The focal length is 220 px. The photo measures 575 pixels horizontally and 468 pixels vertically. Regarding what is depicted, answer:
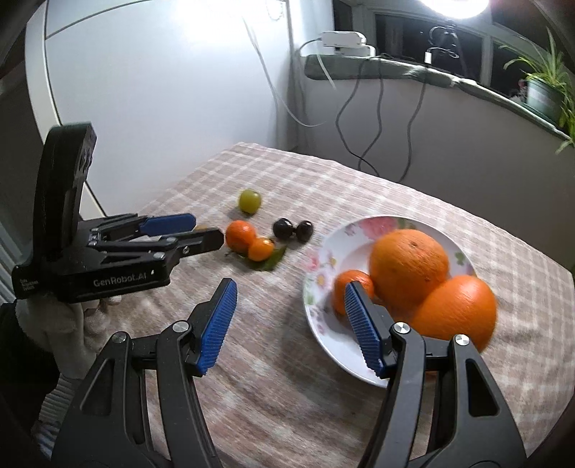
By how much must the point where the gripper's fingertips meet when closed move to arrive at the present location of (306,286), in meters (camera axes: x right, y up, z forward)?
(0.013, -0.012, 0.047)

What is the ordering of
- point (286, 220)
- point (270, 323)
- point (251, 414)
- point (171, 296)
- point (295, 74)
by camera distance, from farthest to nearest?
1. point (295, 74)
2. point (286, 220)
3. point (171, 296)
4. point (270, 323)
5. point (251, 414)

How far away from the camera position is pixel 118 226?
0.153m

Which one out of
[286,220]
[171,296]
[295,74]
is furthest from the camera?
[295,74]

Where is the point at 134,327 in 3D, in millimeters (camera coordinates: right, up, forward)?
(-168, -109, 179)

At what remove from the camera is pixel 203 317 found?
0.266 feet

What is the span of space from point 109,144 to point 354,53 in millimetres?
622

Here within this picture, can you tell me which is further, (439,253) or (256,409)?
(439,253)

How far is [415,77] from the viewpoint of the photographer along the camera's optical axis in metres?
0.372

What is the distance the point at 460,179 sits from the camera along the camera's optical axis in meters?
0.455

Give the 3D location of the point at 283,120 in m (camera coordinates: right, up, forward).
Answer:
(-0.017, 0.331, 0.629)

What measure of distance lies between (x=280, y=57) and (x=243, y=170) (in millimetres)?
401

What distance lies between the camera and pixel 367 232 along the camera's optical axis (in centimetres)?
22.3

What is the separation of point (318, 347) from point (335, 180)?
252mm

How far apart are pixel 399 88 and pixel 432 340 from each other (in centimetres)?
56.0

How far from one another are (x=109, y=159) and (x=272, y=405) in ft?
1.386

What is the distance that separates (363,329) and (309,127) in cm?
68.5

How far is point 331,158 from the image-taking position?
2.207 feet

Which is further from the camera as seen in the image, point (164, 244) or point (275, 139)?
point (275, 139)

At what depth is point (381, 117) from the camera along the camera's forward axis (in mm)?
491

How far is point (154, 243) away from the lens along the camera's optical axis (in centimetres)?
12.7

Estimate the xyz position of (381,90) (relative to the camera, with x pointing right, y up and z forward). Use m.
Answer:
(0.231, 0.344, 0.443)

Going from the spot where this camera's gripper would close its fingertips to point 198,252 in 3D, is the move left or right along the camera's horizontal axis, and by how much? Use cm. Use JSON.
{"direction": "left", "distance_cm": 6.9}

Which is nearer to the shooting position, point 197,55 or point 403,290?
point 403,290

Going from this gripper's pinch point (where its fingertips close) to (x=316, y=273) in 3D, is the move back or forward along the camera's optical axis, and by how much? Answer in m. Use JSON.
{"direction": "forward", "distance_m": 0.060}

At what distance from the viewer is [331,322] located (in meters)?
0.162

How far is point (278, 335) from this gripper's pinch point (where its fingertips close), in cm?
7.5
